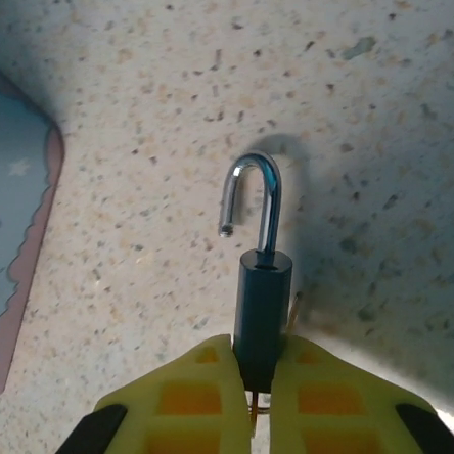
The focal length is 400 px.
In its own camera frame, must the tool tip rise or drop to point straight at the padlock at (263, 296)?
Up.

